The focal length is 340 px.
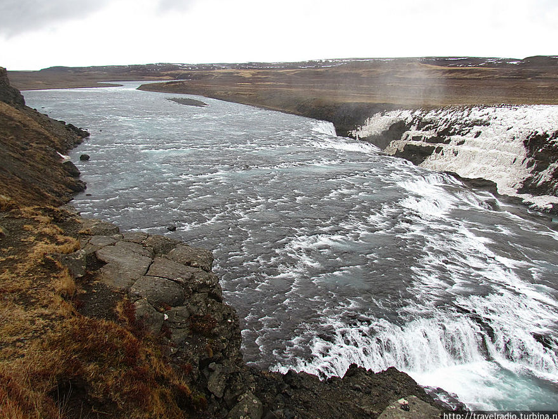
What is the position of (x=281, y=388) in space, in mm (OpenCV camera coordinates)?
(70, 4881, 9160)

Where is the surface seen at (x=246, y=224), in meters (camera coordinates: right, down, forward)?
(-2.02, 0.93, 20.64)

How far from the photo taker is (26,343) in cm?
665

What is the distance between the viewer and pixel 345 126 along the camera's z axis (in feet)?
177

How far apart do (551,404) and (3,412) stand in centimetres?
1409

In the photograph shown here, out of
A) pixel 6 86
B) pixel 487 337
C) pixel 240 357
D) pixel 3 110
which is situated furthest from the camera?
pixel 6 86

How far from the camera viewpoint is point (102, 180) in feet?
90.2

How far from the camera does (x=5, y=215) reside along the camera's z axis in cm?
1266

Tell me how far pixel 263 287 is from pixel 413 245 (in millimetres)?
9321

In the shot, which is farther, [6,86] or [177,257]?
[6,86]

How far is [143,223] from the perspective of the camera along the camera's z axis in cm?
1993

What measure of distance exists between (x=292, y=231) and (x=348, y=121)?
3913 centimetres

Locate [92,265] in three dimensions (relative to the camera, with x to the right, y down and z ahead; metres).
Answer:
(-6.11, 1.84, 11.02)

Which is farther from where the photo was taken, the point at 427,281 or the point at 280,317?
the point at 427,281

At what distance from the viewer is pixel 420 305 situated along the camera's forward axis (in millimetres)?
13909

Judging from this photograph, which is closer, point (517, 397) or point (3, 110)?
point (517, 397)

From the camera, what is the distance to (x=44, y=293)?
8396 mm

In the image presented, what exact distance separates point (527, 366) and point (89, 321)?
14.3 m

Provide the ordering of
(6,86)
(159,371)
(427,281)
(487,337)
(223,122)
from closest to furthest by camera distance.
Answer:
1. (159,371)
2. (487,337)
3. (427,281)
4. (6,86)
5. (223,122)

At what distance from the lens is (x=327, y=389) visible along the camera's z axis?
377 inches

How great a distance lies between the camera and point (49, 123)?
127ft

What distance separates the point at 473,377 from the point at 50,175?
28130mm

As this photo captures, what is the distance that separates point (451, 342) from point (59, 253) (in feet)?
46.0
